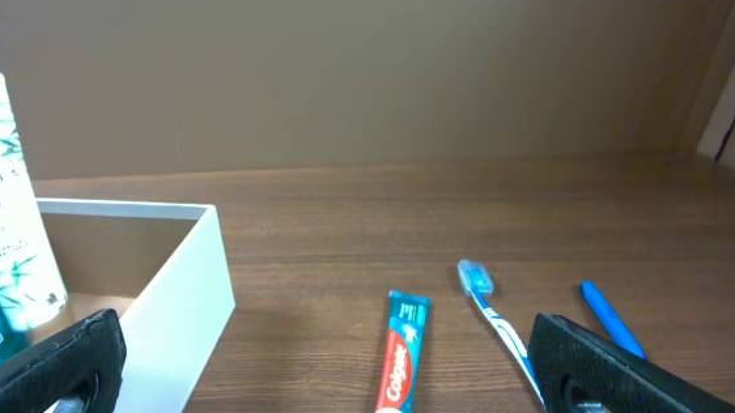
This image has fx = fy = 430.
Would you agree or disagree that, from the camera's view, the toothpaste tube is not on the gripper's right?
=> disagree
If this photo were flipped vertically, would the toothpaste tube appear on the left or right side of the gripper?
=> right
